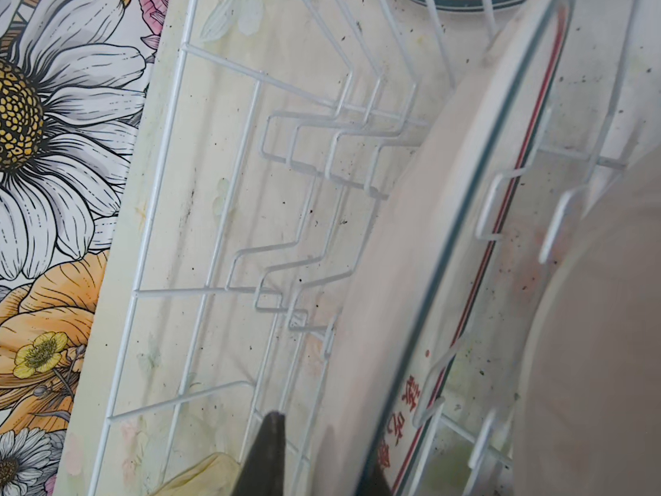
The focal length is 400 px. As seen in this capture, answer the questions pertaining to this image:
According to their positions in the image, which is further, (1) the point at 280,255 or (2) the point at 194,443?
(2) the point at 194,443

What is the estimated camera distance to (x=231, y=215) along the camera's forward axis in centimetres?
36.0

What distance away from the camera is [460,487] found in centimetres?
25.4

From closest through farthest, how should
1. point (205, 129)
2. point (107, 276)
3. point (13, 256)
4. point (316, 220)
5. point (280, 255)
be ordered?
point (316, 220) → point (280, 255) → point (205, 129) → point (13, 256) → point (107, 276)

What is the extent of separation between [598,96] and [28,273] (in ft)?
1.810

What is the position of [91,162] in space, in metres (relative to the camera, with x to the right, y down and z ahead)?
(-0.280, -0.094, 0.447)

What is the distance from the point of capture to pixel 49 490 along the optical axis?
0.610 m

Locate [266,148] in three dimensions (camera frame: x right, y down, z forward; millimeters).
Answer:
(-56, -81, 334)

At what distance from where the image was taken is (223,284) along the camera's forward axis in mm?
367

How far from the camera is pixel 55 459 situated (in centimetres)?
59.3

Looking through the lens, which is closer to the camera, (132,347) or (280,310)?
(280,310)

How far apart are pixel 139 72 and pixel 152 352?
0.301 meters

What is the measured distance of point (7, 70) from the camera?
35.0 cm

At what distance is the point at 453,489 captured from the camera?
25.6cm

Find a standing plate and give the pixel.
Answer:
(402, 248)

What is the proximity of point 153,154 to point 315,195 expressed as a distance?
22.6cm

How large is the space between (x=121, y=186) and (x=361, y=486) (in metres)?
0.508

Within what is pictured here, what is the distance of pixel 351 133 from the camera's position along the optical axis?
282mm
